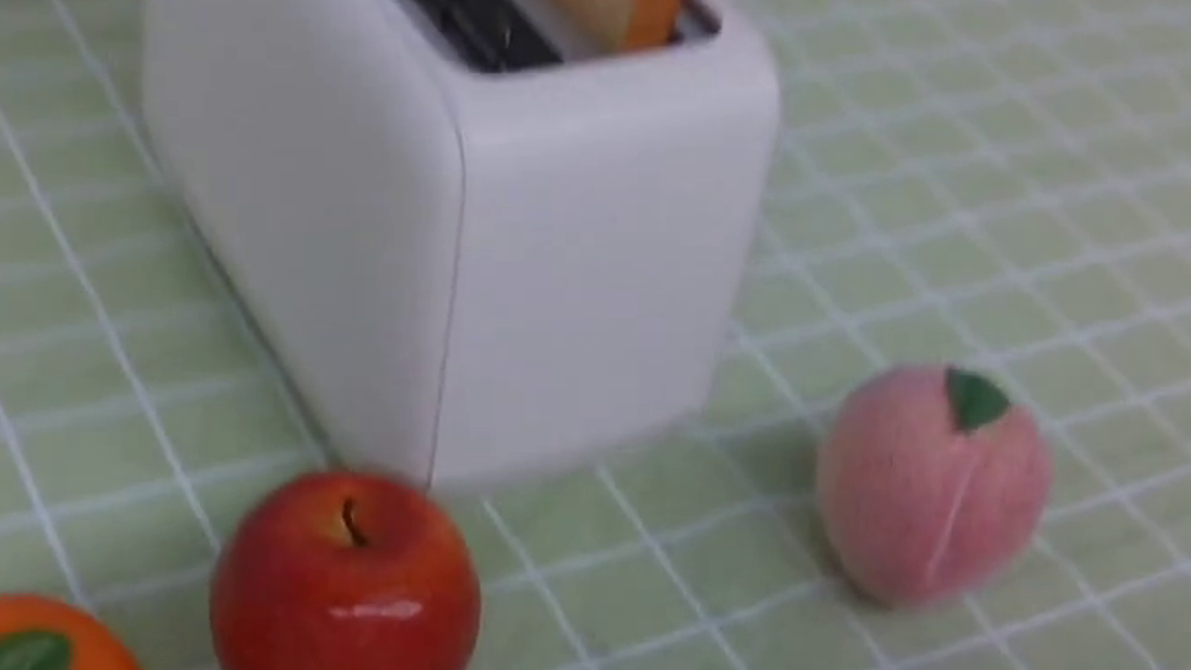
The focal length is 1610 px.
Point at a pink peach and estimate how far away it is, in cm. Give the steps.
Location: (931, 456)
Endpoints: (879, 374), (983, 582)
Span in the image = sqrt((983 - 879)^2 + (582 - 374)^2) = 233 px
Real span: about 7.6 cm
Depth = focal length * real span / span in the image = 1610 * 7.6 / 233 = 52.5 cm
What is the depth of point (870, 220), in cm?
71.7
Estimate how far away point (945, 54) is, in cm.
82.7
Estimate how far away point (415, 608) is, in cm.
44.0
